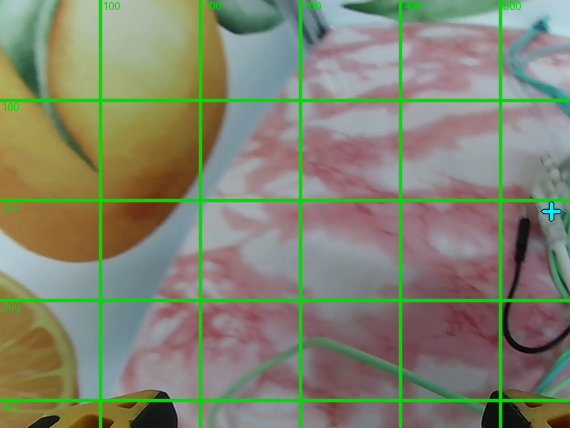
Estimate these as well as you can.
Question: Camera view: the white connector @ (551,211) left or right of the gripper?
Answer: right

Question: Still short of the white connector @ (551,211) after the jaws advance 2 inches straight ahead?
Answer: yes

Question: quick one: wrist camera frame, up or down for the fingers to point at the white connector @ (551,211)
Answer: up

